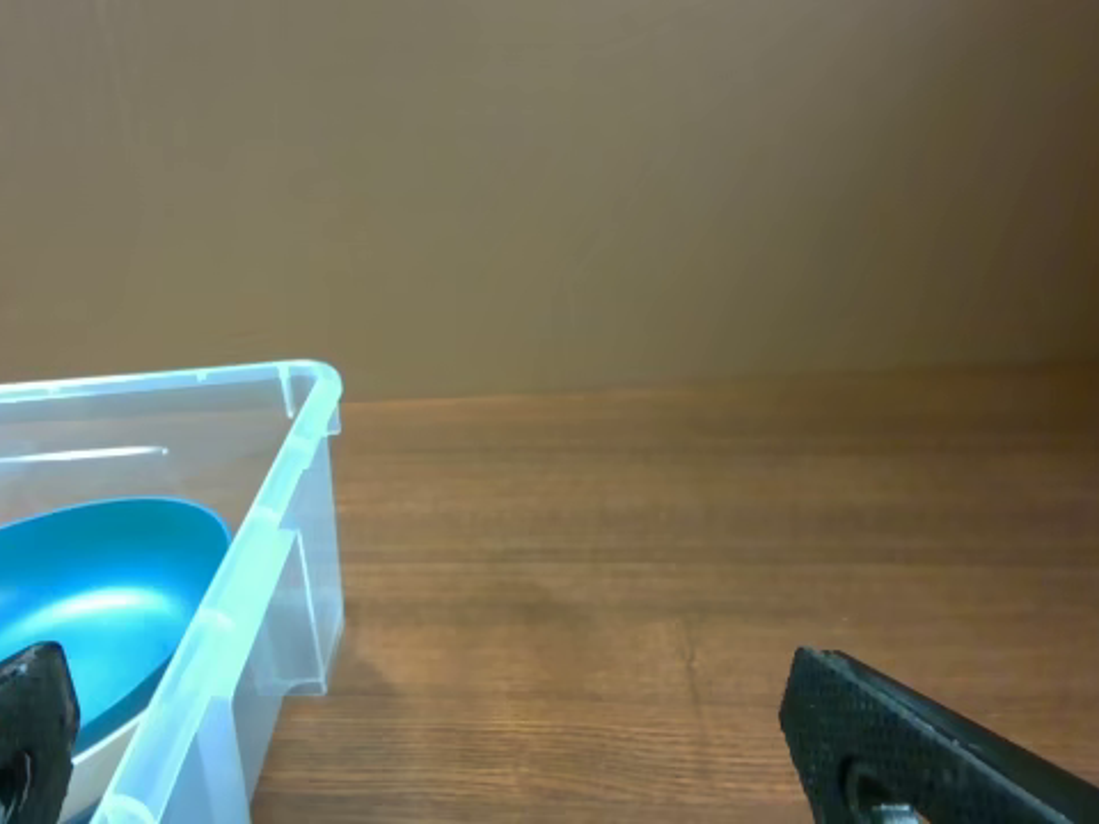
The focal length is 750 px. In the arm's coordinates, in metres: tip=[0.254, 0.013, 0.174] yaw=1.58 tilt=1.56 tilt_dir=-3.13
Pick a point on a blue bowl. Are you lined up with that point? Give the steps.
Blue bowl: pixel (85, 580)
Spot straight below the gripper: below the picture
Offset right in the picture ~ -0.202 m
Offset up in the picture ~ 0.229 m
Picture right, in the arm's axes = (cos(yaw), sin(yaw)) = (cos(1.58), sin(1.58)) = (-0.009, 1.000)
Picture up, in the arm's axes = (-sin(yaw), cos(yaw)) = (-1.000, -0.009)
Move = offset right * picture right + offset up * picture up = -0.202 * (-0.009, 1.000) + 0.229 * (-1.000, -0.009) = (-0.227, -0.204) m
Goal = tip + move = (0.254, 0.013) + (-0.227, -0.204) = (0.027, -0.191) m
Distance to move = sqrt((-0.227)**2 + (-0.204)**2) = 0.305 m
Lined up (within 0.02 m)? 0.305 >= 0.02, so no
